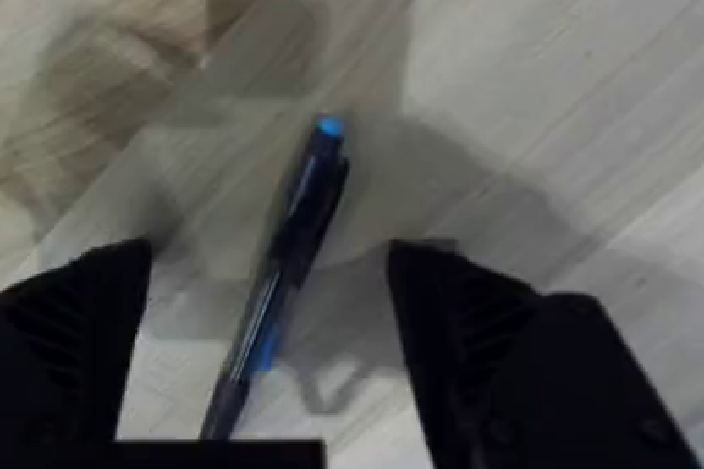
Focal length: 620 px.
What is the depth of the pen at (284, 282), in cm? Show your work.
Physical size: about 1.5 cm
Endpoints: (258, 273), (301, 289)
Size in the image = sqrt((301 - 258)^2 + (289 - 273)^2) = 46 px
Depth = focal length * physical size / size in the image = 620 * 1.5 / 46 = 20.2 cm
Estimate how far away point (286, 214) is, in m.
0.195
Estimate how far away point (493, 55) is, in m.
0.179
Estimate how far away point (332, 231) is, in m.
0.201
